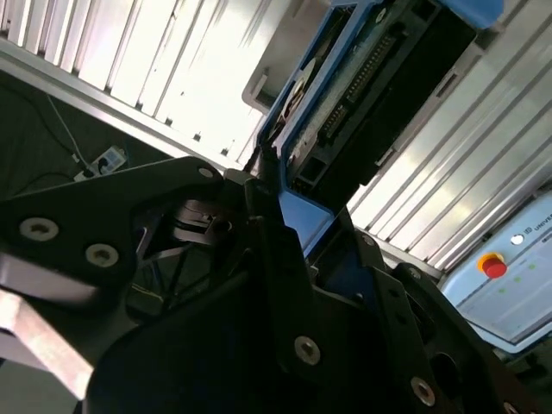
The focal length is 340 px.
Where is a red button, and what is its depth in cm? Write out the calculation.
Location: (495, 267)
Opposite edges: (486, 260), (501, 275)
Span in the image = √((501 - 486)² + (275 - 260)²) = 21 px
Physical span ≈ 3.0 cm
Distance from the camera = focal length × physical span / span in the image = 340 × 3.0 / 21 = 48.6 cm
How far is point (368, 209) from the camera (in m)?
0.500
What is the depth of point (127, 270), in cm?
6.5
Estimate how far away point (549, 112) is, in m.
0.429
